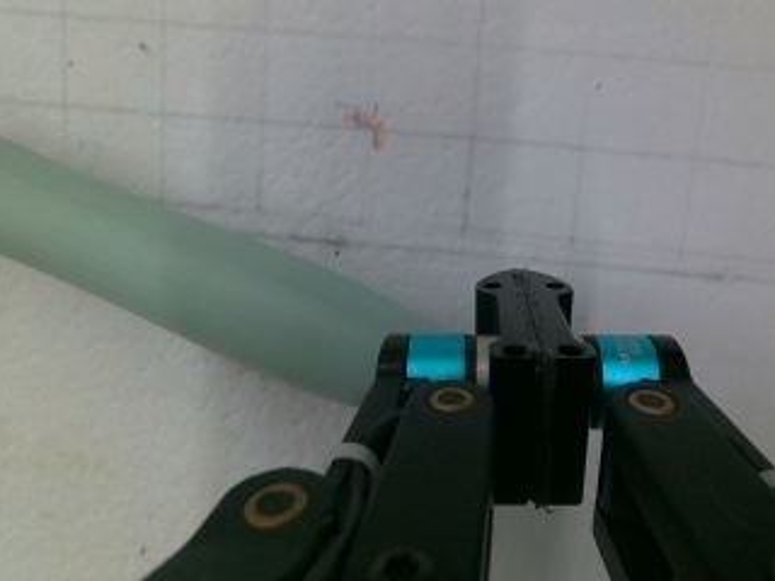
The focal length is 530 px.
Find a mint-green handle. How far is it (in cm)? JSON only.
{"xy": [286, 318], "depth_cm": 10.4}
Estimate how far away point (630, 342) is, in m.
0.076
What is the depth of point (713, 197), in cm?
11.3
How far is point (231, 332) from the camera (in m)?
0.116
